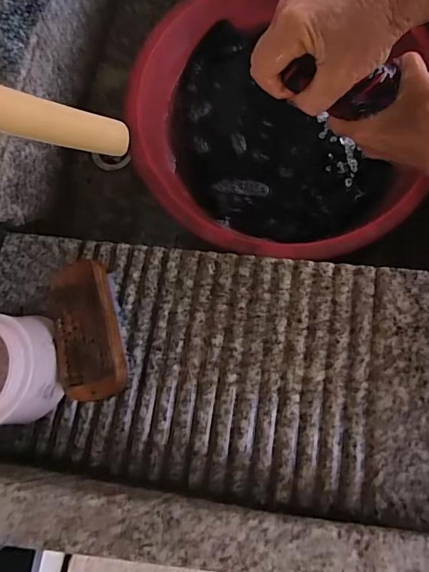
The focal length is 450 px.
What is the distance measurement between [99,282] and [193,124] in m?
0.25

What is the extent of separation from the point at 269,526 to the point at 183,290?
0.22m

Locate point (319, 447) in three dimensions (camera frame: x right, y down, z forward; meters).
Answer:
(0.096, 0.138, 0.421)

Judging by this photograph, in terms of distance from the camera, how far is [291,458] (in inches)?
16.81

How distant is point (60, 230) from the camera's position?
0.62 metres

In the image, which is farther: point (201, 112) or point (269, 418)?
point (201, 112)

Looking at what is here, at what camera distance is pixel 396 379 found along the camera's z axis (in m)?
0.41

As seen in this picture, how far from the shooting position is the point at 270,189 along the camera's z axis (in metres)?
0.56

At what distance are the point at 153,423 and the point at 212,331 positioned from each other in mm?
99

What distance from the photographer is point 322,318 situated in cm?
43.4

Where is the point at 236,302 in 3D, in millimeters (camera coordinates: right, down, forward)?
(24, 12, 460)

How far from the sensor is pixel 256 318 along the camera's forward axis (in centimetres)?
45.3

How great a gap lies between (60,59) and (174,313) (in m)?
0.37

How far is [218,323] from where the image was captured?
462 mm

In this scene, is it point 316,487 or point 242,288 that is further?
point 242,288

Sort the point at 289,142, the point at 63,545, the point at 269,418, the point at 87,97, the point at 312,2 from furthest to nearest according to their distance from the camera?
1. the point at 87,97
2. the point at 289,142
3. the point at 269,418
4. the point at 63,545
5. the point at 312,2

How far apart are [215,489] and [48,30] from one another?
544 millimetres

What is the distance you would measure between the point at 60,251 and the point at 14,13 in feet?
0.79

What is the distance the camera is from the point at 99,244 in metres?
0.51

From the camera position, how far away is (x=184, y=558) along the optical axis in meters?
0.37

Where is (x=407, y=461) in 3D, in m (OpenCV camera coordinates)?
(0.167, 0.145, 0.397)

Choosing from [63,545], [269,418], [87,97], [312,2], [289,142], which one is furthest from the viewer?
[87,97]

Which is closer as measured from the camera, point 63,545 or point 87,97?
point 63,545
